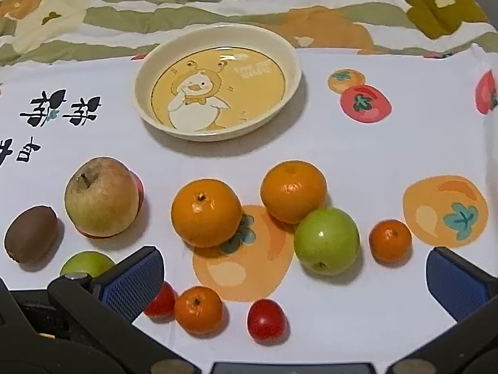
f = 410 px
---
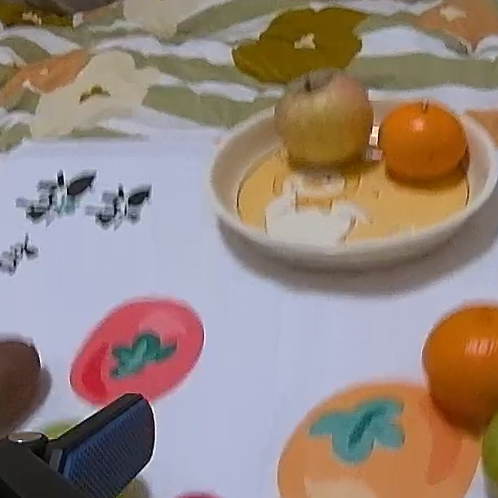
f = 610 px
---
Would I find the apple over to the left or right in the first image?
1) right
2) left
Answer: 2
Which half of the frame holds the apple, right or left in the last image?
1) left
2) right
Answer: 2
